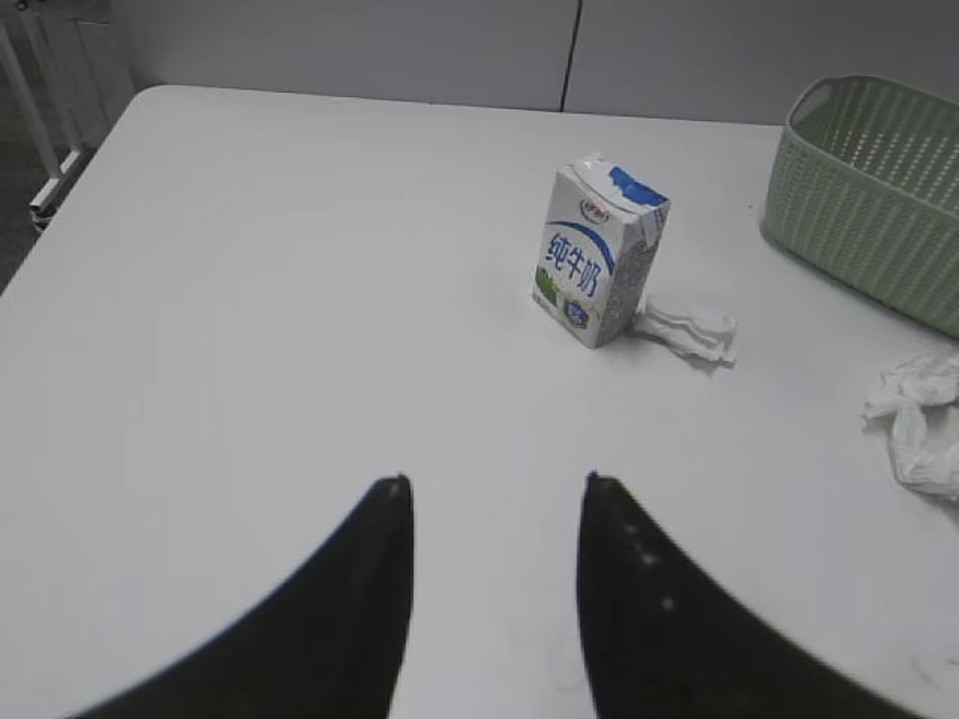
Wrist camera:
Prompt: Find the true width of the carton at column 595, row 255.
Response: 7.2 centimetres

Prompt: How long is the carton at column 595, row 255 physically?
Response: 11.2 centimetres

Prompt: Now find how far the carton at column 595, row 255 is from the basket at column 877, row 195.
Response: 20.3 centimetres

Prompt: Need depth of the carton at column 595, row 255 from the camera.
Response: 44.6 centimetres

